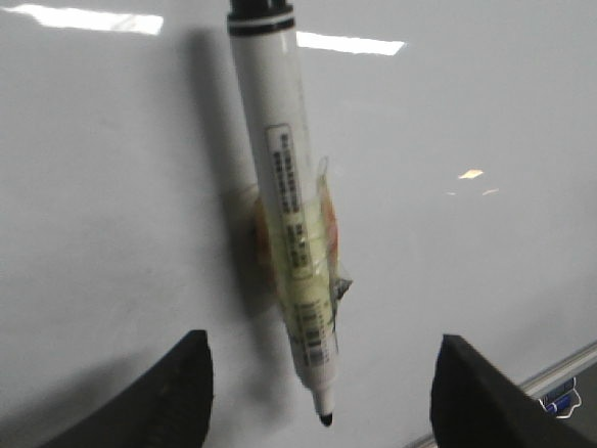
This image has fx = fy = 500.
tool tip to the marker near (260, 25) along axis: 2 centimeters.
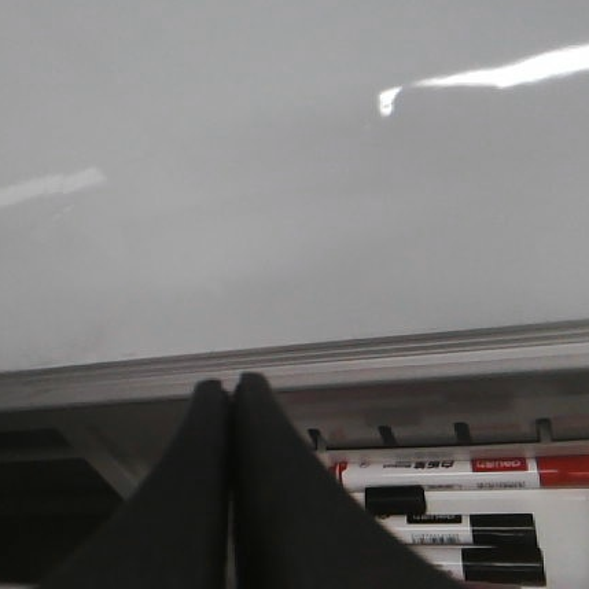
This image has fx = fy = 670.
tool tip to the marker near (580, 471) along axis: 19 centimeters.
